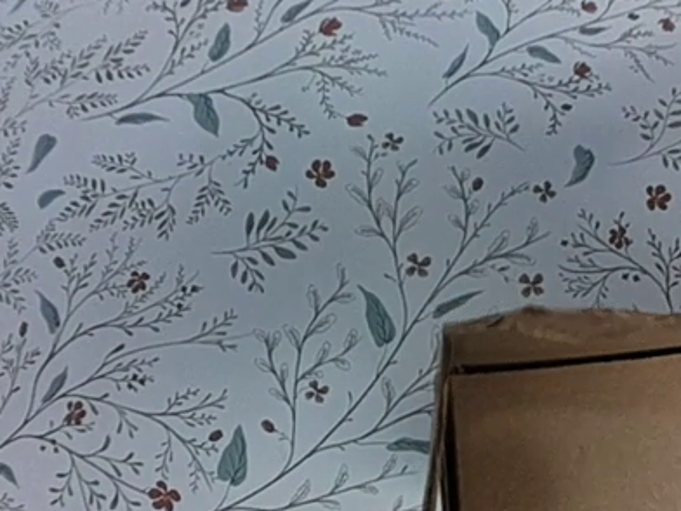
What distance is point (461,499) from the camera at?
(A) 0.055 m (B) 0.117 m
B
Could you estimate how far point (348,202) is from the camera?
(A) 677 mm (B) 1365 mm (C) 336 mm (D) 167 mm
C
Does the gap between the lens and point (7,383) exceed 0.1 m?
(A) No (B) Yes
B
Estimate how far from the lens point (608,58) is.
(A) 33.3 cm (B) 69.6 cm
A
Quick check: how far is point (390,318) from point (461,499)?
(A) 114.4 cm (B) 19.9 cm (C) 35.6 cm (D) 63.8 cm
B
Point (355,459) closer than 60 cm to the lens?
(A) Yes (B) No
A
